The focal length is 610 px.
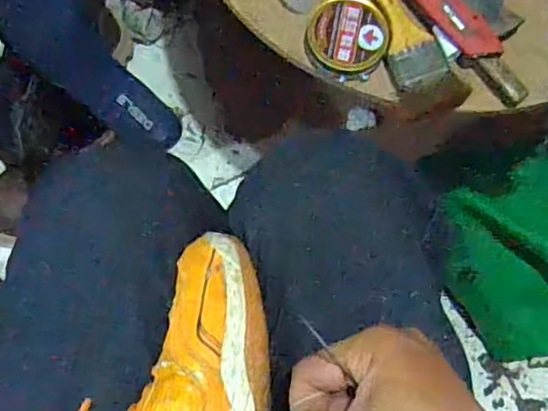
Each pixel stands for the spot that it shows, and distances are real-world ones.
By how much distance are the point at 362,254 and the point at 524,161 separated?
1.207 ft

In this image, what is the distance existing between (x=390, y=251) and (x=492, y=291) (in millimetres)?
304

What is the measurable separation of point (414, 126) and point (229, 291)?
28.8 cm

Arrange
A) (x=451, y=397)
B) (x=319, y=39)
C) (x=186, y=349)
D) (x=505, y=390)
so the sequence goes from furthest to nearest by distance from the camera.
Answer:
(x=505, y=390) > (x=319, y=39) > (x=186, y=349) > (x=451, y=397)

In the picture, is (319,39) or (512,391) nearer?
(319,39)

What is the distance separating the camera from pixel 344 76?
54.6cm

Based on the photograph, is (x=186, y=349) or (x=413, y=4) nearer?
(x=186, y=349)

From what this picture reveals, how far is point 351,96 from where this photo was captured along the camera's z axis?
0.549m

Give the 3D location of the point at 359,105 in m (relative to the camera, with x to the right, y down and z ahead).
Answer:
(0.076, -0.088, 0.548)

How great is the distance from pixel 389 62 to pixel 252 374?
335 millimetres

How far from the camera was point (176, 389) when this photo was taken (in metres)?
0.301

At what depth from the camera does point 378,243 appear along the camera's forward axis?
0.568 m

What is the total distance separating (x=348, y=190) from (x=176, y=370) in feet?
0.966

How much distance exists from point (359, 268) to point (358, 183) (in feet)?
0.259

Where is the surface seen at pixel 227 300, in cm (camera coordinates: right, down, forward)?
(-2.5, 5.1, 32.7)

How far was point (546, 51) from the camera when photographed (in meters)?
0.563

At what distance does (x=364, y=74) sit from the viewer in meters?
0.546

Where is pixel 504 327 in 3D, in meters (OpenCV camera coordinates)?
(0.312, 0.165, 0.807)

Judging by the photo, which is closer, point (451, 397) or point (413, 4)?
point (451, 397)

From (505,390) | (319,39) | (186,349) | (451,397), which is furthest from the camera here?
(505,390)

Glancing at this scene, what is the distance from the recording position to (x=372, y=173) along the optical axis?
555mm

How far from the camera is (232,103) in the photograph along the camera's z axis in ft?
1.917

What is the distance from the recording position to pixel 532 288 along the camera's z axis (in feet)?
2.634
